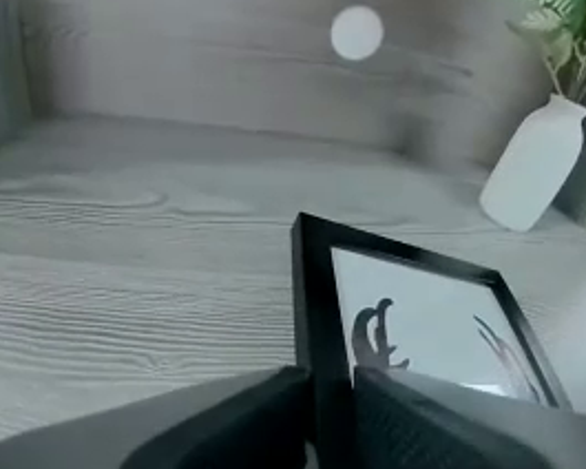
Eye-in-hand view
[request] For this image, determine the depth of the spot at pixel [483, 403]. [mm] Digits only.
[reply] 74
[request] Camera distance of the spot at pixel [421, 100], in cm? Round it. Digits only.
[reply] 32
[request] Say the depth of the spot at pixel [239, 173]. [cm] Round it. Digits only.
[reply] 26
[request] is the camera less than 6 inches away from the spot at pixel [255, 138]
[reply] no
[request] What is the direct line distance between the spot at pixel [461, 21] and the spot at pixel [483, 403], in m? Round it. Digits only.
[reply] 0.33
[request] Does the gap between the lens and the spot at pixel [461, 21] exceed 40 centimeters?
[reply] no
